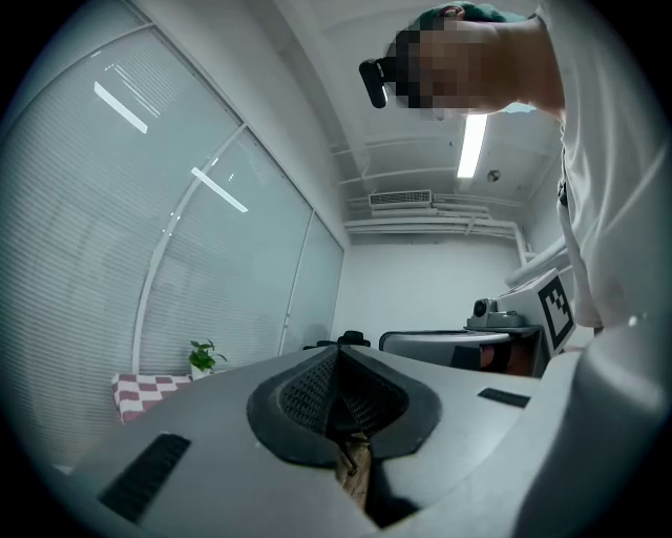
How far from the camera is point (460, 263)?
220.4 cm

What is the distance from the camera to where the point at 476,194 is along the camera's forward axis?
1.992 m

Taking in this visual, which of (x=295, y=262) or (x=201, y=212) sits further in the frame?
(x=295, y=262)

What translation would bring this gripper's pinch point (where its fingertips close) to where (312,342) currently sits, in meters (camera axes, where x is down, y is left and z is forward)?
(0.864, 0.312, 1.729)

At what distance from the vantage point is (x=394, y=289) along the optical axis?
2.399 meters

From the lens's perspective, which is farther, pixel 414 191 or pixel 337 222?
pixel 337 222

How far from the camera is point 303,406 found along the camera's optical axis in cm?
6.4

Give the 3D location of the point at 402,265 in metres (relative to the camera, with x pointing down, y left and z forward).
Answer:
(-0.046, -1.094, 2.518)

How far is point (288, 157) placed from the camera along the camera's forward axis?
1.346 meters

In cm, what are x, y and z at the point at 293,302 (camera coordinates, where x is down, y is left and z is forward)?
(34.2, 43.5, 153.3)

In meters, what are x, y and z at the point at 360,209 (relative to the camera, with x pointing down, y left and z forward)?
(-1.134, -0.460, 2.938)

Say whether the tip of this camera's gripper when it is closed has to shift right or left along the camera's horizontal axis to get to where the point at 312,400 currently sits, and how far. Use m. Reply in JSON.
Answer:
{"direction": "left", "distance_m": 0.021}

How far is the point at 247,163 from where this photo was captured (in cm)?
97.1

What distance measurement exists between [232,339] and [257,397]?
3.934ft

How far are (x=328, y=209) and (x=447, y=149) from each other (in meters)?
1.911

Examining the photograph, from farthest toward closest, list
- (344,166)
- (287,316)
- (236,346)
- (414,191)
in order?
(344,166) → (414,191) → (287,316) → (236,346)

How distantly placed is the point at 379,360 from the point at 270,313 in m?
1.356

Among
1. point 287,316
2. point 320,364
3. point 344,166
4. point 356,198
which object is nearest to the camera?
point 320,364

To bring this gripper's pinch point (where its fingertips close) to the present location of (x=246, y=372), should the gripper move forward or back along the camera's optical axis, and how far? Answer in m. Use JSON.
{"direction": "back", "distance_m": 0.047}

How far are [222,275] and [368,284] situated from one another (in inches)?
82.55

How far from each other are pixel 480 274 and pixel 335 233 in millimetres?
2429

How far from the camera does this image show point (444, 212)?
81.75 inches

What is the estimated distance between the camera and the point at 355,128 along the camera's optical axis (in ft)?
5.539

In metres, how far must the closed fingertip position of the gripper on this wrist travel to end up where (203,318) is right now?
1.055

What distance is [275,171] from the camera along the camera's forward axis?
1243mm

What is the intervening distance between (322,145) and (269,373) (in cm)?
260.4

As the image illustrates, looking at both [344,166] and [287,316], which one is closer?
[287,316]
